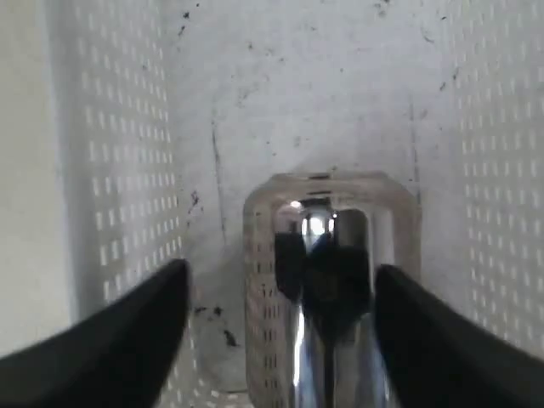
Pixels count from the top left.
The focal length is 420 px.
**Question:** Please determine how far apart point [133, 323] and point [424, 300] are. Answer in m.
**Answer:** 0.062 meters

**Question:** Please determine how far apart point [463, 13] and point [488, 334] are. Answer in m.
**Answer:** 0.144 meters

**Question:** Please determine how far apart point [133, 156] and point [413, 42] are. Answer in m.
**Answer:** 0.133 meters

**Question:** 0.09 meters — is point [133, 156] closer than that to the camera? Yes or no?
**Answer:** no

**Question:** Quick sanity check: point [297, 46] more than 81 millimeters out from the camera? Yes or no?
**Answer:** yes

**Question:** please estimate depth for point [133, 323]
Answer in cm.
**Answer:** 8.1 centimeters

